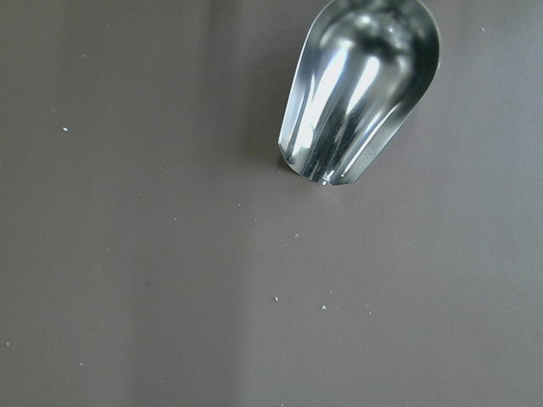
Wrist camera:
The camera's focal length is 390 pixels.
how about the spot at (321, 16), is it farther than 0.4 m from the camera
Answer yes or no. no
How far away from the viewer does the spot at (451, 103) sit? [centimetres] It's 32.0 cm away.
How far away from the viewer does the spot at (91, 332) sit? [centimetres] It's 32.6 cm away.
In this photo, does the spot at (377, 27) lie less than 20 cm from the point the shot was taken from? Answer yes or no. no
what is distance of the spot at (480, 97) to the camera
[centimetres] Maybe 31.9 cm.
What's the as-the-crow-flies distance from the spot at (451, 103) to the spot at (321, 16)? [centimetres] Just about 12.9 cm.
